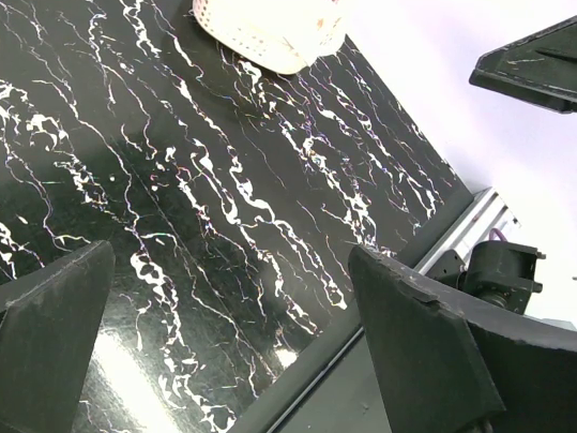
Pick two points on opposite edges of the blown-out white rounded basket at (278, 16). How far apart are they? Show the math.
Actual size ≈ 21.5 cm
Edges: (193, 2), (341, 15)
Apparent size = √((341 − 193)² + (15 − 2)²) = 149 px
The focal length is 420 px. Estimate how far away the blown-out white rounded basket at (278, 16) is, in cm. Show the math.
Depth = focal length × actual size / apparent size = 420 × 21.5 / 149 = 60.6 cm
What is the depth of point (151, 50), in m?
0.564
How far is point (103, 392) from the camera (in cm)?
38.6
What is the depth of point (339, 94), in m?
0.697
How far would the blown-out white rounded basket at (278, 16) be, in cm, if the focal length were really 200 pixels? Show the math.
Depth = focal length × actual size / apparent size = 200 × 21.5 / 149 = 28.9 cm
